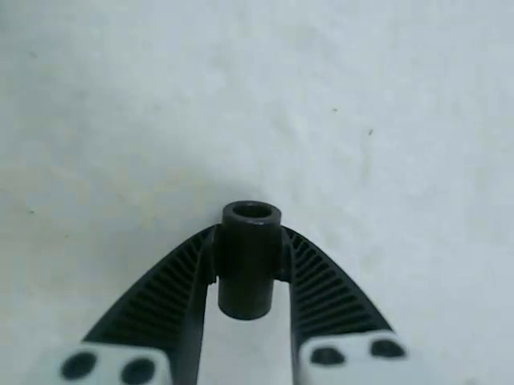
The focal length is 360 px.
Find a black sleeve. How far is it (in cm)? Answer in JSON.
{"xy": [249, 269], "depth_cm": 11.9}
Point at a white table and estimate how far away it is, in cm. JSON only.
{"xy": [385, 96], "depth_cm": 12.0}
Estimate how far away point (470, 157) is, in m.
0.126
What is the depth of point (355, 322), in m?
0.087
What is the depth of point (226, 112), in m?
0.122
